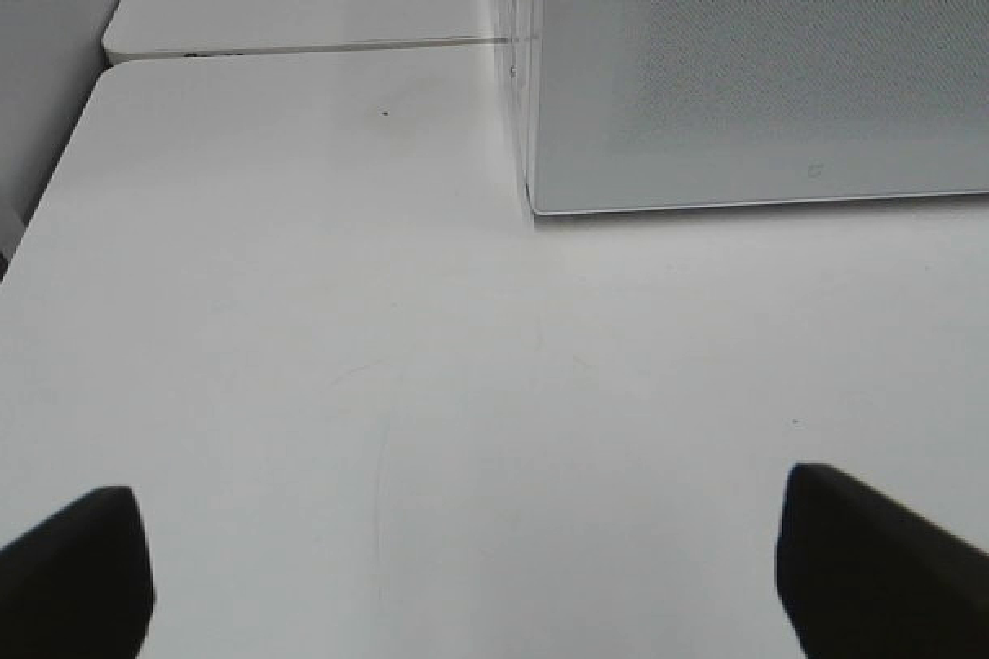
distance from fingertips to the microwave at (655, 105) = 0.42 m
